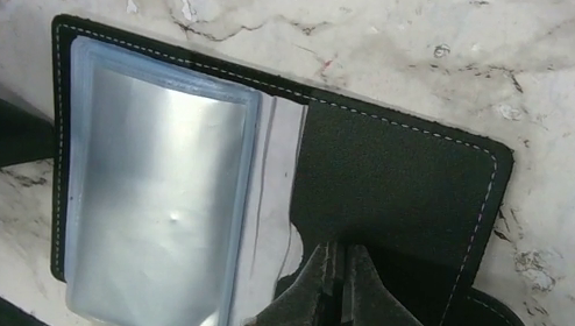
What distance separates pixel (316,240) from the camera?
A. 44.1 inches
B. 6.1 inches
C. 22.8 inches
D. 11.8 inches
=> B.
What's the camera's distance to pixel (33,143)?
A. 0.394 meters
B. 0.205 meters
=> B.
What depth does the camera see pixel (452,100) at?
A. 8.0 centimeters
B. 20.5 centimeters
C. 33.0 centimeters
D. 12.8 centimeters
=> D.
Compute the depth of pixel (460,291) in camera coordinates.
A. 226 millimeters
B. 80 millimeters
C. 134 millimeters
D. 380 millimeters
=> C.
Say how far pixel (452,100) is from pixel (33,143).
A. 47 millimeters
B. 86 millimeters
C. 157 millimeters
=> C.
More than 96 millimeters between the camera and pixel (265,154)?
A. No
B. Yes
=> B.
